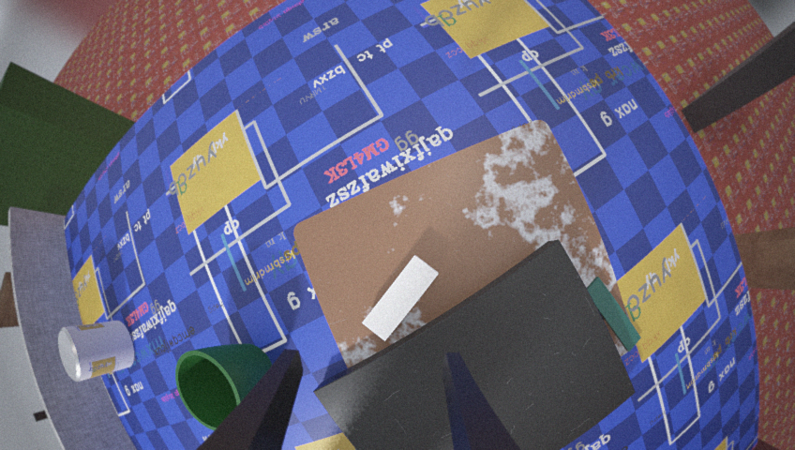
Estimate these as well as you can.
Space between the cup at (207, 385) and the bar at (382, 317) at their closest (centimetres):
11.4 centimetres
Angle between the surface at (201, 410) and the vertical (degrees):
4 degrees
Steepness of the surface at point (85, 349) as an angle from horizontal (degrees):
90 degrees
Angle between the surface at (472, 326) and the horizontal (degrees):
0 degrees
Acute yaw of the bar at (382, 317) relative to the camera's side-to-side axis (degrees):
52 degrees
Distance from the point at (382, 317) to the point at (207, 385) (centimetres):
20.1 centimetres
